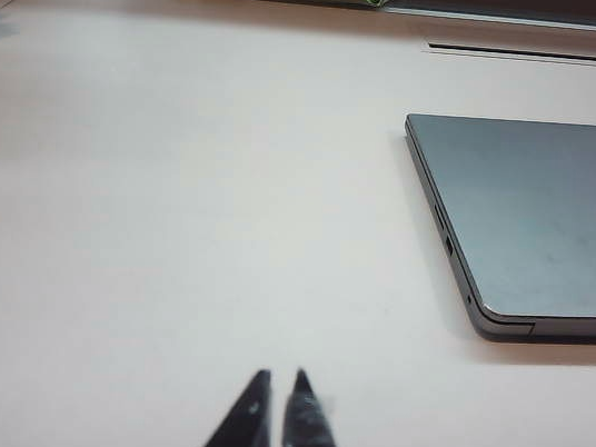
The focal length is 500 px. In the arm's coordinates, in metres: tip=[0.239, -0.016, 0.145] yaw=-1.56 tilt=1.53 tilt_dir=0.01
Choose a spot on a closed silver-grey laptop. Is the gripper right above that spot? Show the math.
Closed silver-grey laptop: pixel (550, 221)
Where the gripper would land: below the picture
Gap right in the picture ≈ 0.159 m
Gap up in the picture ≈ 0.213 m
Picture right, in the arm's axes = (cos(yaw), sin(yaw)) = (cos(-1.56), sin(-1.56)) = (0.011, -1.000)
Picture up, in the arm's axes = (-sin(yaw), cos(yaw)) = (1.000, 0.011)
Move = gap right · picture right + gap up · picture up = 0.159 · (0.011, -1.000) + 0.213 · (1.000, 0.011) = (0.215, -0.157) m
Goal = tip + move = (0.239, -0.016) + (0.215, -0.157) = (0.454, -0.173) m
Distance to move = √(0.215² + (-0.157)²) = 0.266 m
Lined up (within 0.02 m)? 0.266 ≥ 0.02, so no
